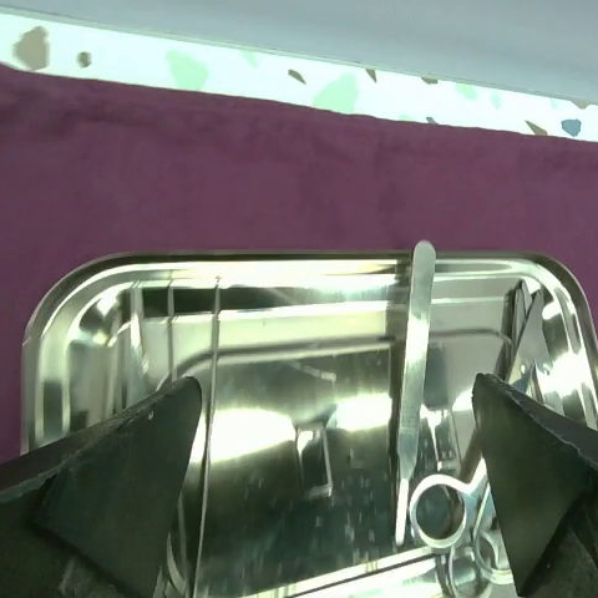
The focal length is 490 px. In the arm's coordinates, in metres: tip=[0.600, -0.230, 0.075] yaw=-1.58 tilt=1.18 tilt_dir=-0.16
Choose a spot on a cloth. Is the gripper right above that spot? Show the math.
Cloth: pixel (80, 171)
Spot straight below the gripper: (299, 399)
Error right in the picture ≈ -0.090 m
Error up in the picture ≈ 0.082 m
Picture right, in the arm's axes = (cos(yaw), sin(yaw)) = (cos(-1.58), sin(-1.58)) = (-0.009, -1.000)
Picture up, in the arm's axes = (-sin(yaw), cos(yaw)) = (1.000, -0.009)
Move = error right × picture right + error up × picture up = -0.090 × (-0.009, -1.000) + 0.082 × (1.000, -0.009) = (0.083, 0.089) m
New position = tip + move = (0.600, -0.230) + (0.083, 0.089) = (0.683, -0.141) m
Distance to move = √(0.083² + 0.089²) = 0.122 m
Lined up (within 0.02 m)? 0.122 ≥ 0.02, so no
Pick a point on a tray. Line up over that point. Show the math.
Tray: pixel (290, 339)
Spot straight below the gripper: (299, 399)
Error right in the picture ≈ -0.004 m
Error up in the picture ≈ 0.024 m
Picture right, in the arm's axes = (cos(yaw), sin(yaw)) = (cos(-1.58), sin(-1.58)) = (-0.009, -1.000)
Picture up, in the arm's axes = (-sin(yaw), cos(yaw)) = (1.000, -0.009)
Move = error right × picture right + error up × picture up = -0.004 × (-0.009, -1.000) + 0.024 × (1.000, -0.009) = (0.024, 0.004) m
New position = tip + move = (0.600, -0.230) + (0.024, 0.004) = (0.624, -0.226) m
Distance to move = √(0.024² + 0.004²) = 0.024 m
Lined up before the move (within 0.02 m)? 0.024 ≥ 0.02, so no
